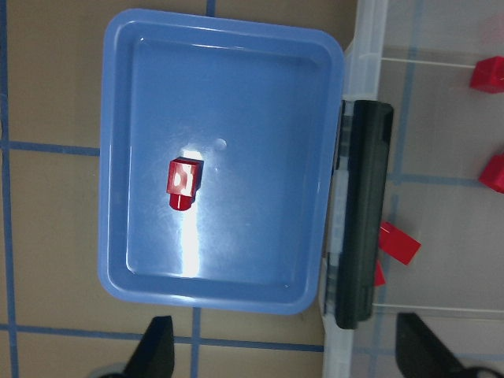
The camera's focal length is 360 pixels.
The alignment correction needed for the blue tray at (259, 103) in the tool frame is 1 cm to the left and 13 cm up.
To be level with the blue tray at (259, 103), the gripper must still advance 27 cm.
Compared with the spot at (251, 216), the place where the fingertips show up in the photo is lower.
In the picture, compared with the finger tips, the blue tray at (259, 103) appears higher.
